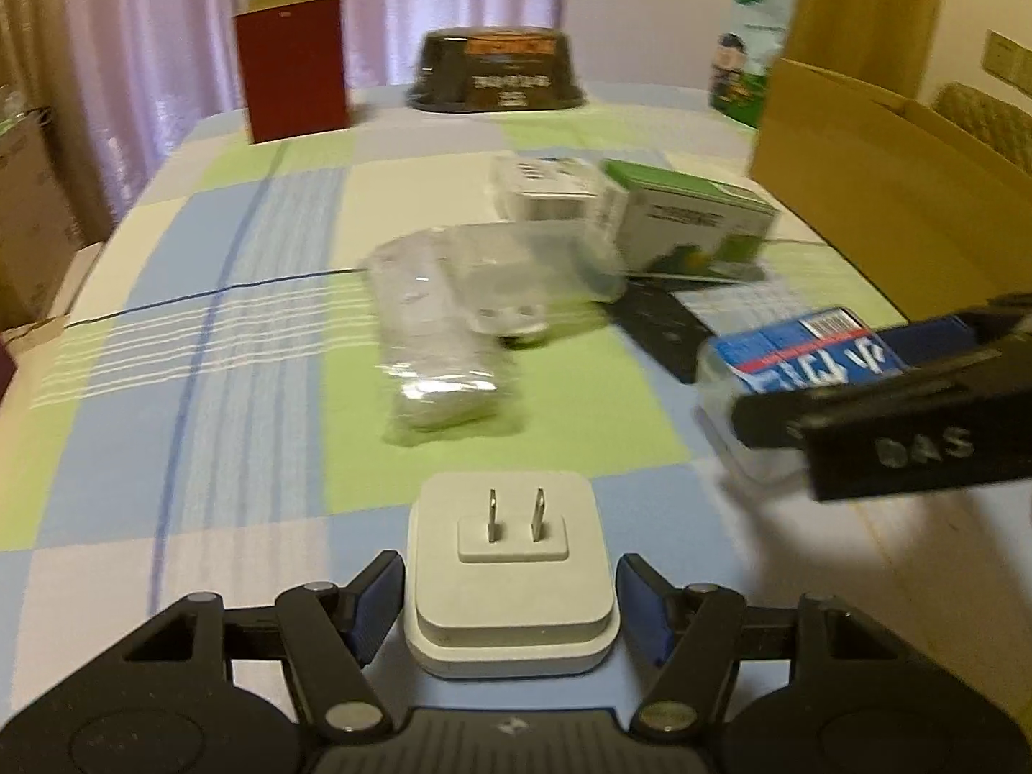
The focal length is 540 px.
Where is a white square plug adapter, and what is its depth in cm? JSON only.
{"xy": [508, 575], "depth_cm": 13.6}
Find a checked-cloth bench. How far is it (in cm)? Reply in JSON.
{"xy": [237, 433], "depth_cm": 21.5}
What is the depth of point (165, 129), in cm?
108.1
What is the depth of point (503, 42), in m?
0.460
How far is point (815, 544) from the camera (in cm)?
19.0
